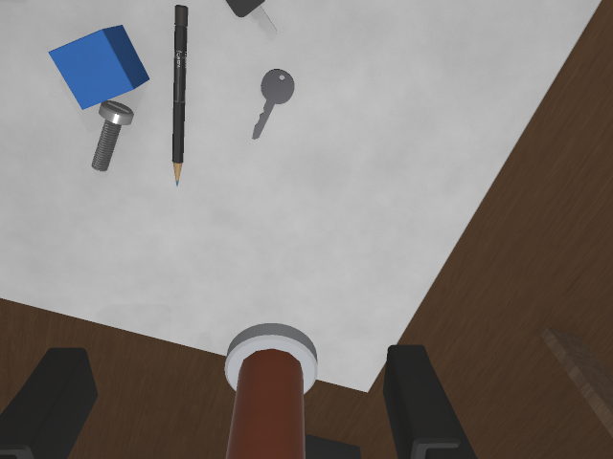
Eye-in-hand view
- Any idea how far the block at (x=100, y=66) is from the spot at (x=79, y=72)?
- 1.4 cm
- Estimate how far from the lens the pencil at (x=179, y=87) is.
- 32.9 cm
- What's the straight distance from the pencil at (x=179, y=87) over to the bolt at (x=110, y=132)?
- 6.0 cm
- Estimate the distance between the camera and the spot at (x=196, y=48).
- 32.5 cm
